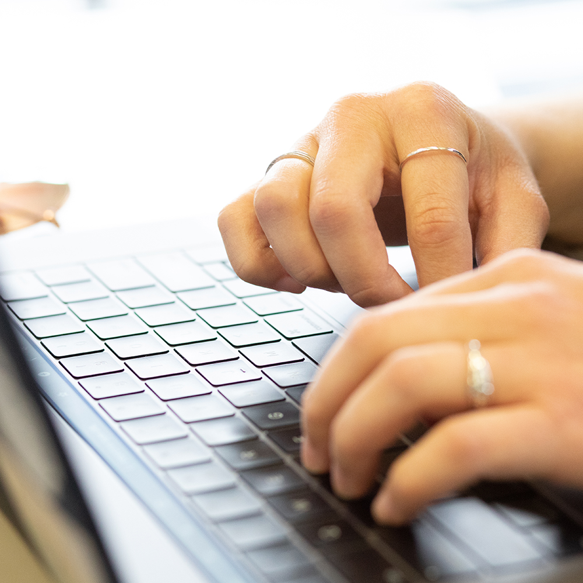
Prompt: how far away is the dark gray key at column 488, row 533 from the camera in this shot
[centimeters]
Response: 26 cm

Prompt: distance camera the spot at column 428, row 131
[centimeters]
Response: 35 cm

Prompt: Is the spot at column 143, row 302 farther from the camera than the spot at column 528, row 400, or is it the other way around?
Response: the spot at column 143, row 302

Prompt: depth from camera for the silver ring at column 431, row 150
[centimeters]
Response: 34 cm

Prompt: Range to the spot at column 387, row 109? [centimeters]
Response: 36 cm

